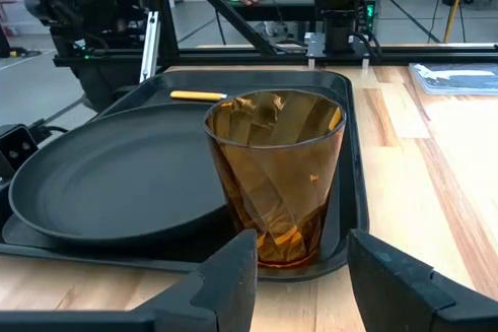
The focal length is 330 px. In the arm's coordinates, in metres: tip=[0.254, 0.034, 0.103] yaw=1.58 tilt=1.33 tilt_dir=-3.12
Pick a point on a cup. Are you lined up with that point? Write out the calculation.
Cup: pixel (277, 161)
Going straight down, the gripper lands: below the image
Offset right in the image ≈ -0.010 m
Offset up in the image ≈ 0.077 m
Image right, in the arm's axes = (cos(yaw), sin(yaw)) = (cos(1.58), sin(1.58)) = (-0.009, 1.000)
Image up, in the arm's axes = (-sin(yaw), cos(yaw)) = (-1.000, -0.009)
Move = offset right × image right + offset up × image up = -0.010 × (-0.009, 1.000) + 0.077 × (-1.000, -0.009) = (-0.077, -0.011) m
Goal = tip + move = (0.254, 0.034) + (-0.077, -0.011) = (0.177, 0.023) m
Length of the move = √((-0.077)² + (-0.011)²) = 0.078 m
Lined up (within 0.02 m)? 0.078 ≥ 0.02, so no
